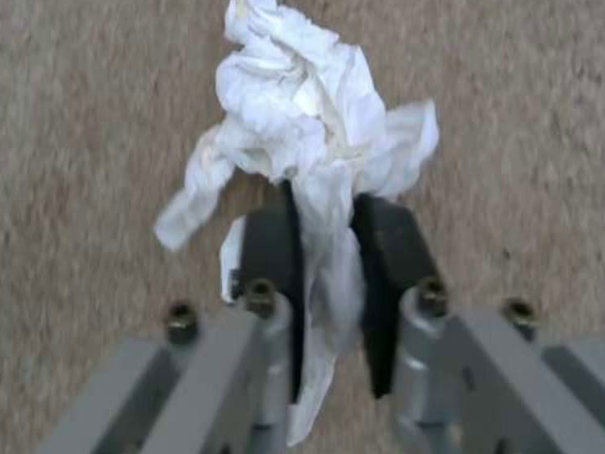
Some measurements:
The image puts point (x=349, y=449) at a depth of 128 mm.
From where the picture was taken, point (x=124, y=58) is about 129 mm away.
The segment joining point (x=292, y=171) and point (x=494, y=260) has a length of 68 mm.
